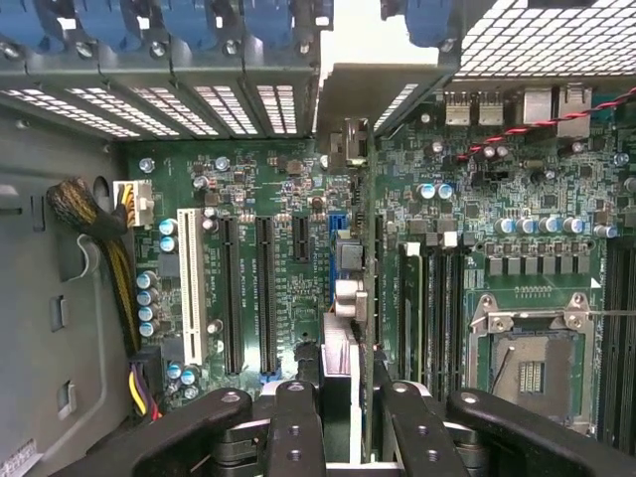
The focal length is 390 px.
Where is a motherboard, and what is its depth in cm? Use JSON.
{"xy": [493, 238], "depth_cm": 22.7}
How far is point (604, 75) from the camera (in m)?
0.182
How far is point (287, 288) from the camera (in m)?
0.226
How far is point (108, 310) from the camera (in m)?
0.205
